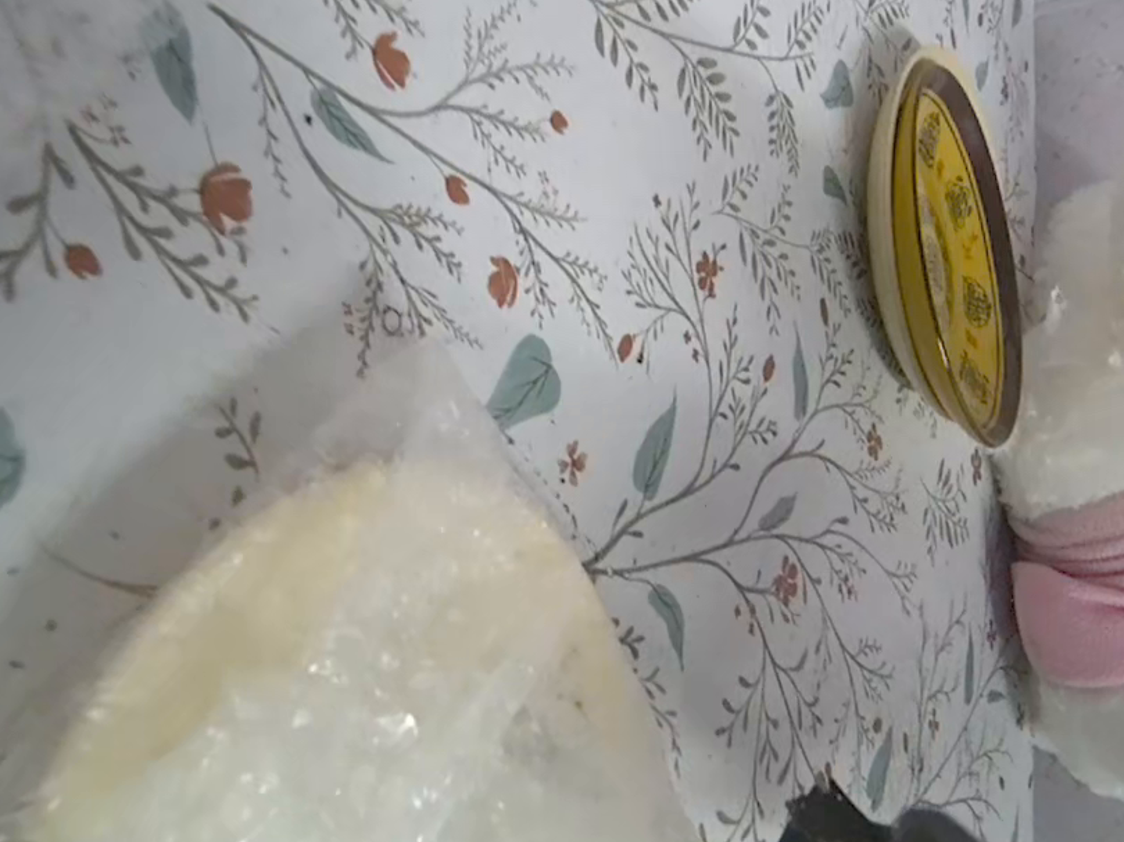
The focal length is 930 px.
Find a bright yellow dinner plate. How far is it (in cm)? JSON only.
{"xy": [954, 244], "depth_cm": 41.4}
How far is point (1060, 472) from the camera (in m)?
0.426
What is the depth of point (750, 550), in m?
0.286
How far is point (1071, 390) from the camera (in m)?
0.428
